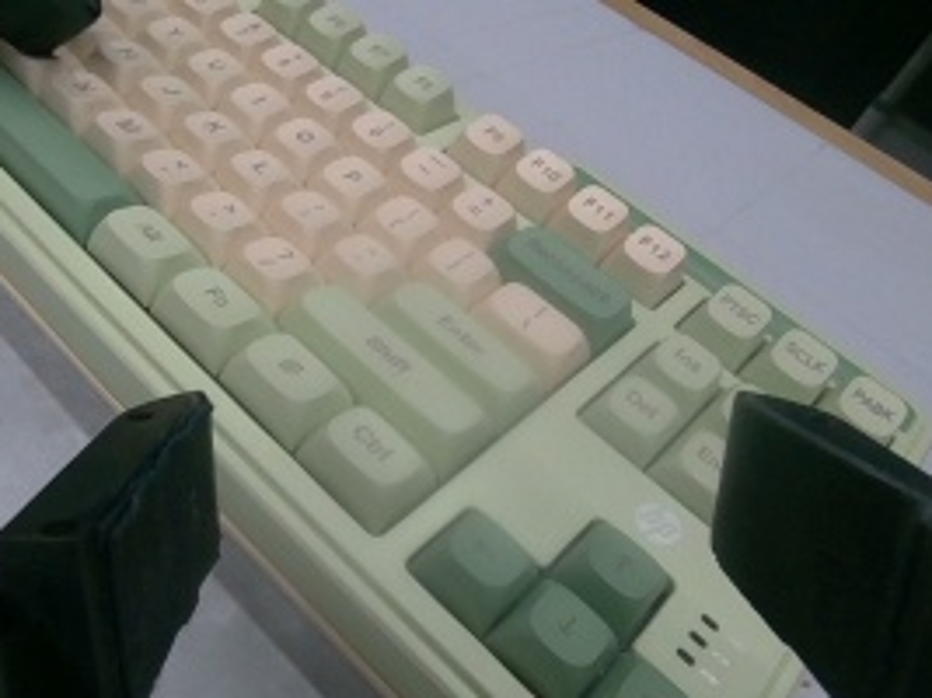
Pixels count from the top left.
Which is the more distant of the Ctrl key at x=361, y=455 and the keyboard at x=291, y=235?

The keyboard.

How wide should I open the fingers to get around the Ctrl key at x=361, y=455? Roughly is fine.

2 cm.

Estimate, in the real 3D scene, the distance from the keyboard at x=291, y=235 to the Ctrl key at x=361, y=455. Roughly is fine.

7 cm.

